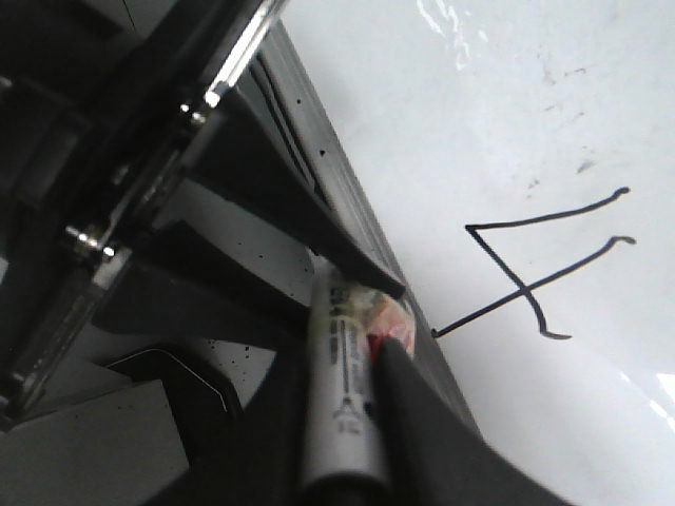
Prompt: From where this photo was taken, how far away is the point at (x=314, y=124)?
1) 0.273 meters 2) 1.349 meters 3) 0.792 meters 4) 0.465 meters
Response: 1)

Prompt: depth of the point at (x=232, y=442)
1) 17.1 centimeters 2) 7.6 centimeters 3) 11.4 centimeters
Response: 2)

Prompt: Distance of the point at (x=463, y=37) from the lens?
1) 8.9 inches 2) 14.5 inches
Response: 1)

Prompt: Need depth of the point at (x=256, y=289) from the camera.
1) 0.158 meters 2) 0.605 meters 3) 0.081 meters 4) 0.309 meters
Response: 1)

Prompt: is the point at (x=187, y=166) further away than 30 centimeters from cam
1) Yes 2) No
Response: 2)

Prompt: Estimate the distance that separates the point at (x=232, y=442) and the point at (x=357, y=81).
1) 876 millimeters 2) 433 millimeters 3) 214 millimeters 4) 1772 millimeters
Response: 3)

